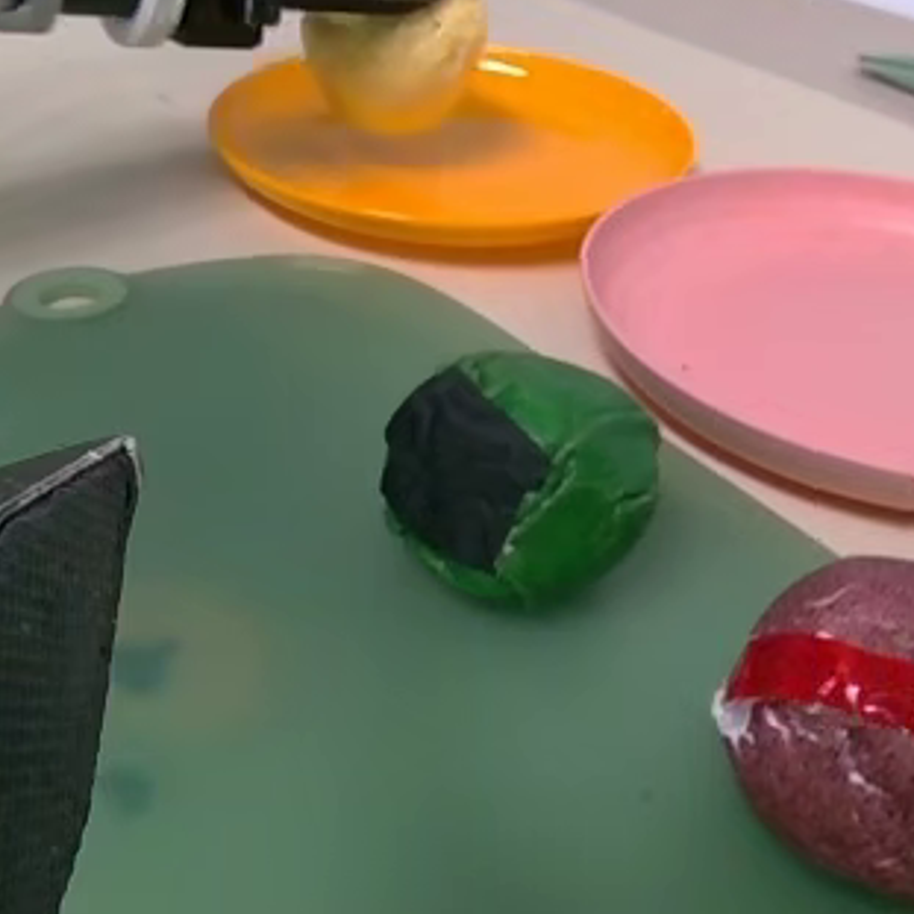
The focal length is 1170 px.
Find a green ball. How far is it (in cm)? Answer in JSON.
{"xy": [521, 457], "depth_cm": 23.5}
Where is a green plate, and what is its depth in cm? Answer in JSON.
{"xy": [424, 847], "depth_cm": 21.1}
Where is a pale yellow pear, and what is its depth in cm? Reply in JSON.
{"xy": [392, 74], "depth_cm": 42.9}
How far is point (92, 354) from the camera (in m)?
0.34
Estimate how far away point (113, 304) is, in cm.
36.8
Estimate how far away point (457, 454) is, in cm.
24.1
